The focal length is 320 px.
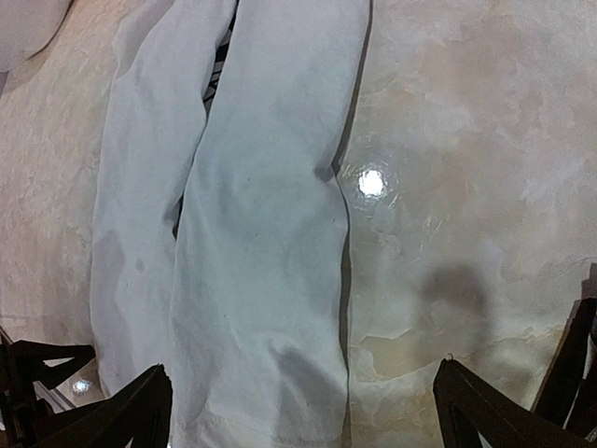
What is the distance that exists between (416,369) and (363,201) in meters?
0.102

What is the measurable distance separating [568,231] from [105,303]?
1.147ft

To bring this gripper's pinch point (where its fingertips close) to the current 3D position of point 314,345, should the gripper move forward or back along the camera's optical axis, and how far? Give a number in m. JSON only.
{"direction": "forward", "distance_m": 0.088}

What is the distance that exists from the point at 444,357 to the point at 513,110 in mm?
149

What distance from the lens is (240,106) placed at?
8.14 inches

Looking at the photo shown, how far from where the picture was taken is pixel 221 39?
0.718ft

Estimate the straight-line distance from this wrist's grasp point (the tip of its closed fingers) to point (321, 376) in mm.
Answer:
95

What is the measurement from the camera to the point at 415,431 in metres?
0.157

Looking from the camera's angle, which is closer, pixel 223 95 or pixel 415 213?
pixel 415 213

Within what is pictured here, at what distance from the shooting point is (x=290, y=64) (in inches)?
7.77

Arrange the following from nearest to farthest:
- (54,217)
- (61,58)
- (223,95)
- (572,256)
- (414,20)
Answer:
(572,256) < (414,20) < (223,95) < (54,217) < (61,58)

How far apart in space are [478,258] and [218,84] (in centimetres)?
20.7

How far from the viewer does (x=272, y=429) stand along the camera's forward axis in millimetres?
175

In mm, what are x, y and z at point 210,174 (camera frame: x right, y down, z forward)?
(-59, -32, 202)

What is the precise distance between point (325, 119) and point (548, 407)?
22.6 centimetres

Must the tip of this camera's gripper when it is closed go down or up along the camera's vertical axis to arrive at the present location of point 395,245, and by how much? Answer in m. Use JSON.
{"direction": "up", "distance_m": 0.040}

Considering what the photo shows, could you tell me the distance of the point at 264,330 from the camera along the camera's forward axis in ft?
0.630

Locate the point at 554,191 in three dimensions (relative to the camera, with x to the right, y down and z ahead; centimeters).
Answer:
(14.5, -1.8, 14.0)

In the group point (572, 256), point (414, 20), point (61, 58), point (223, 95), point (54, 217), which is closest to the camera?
point (572, 256)

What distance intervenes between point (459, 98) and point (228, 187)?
152mm

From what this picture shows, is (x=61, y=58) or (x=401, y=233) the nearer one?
(x=401, y=233)

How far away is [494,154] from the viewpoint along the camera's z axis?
154 millimetres

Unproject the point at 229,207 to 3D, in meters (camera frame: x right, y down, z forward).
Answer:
(-0.045, -0.009, 0.197)

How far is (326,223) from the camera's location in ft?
0.597

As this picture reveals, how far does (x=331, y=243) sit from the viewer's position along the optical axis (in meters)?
0.181

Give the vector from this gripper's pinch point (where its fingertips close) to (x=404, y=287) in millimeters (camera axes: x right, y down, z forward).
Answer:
(56, -17, 74)

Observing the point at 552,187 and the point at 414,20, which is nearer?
the point at 552,187
